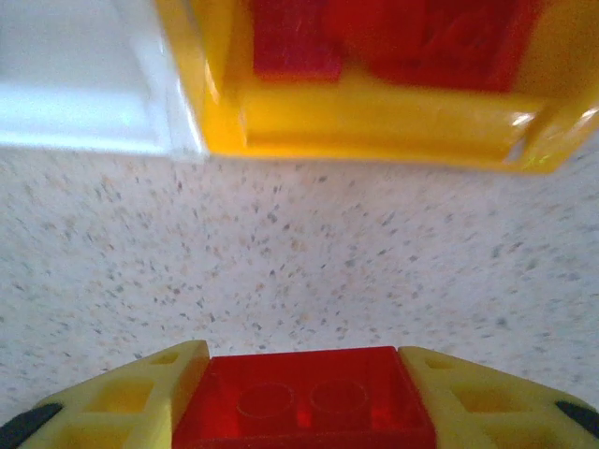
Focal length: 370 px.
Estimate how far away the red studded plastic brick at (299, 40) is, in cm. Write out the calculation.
True size ≈ 2.5 cm
Endpoints: (254, 40), (328, 40)
Size in pixels = 328 - 254 = 74 px
Distance = focal length · true size / size in pixels = 370 · 2.5 / 74 = 12.5 cm
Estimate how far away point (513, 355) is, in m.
0.162
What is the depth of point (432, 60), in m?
0.117
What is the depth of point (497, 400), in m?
0.069
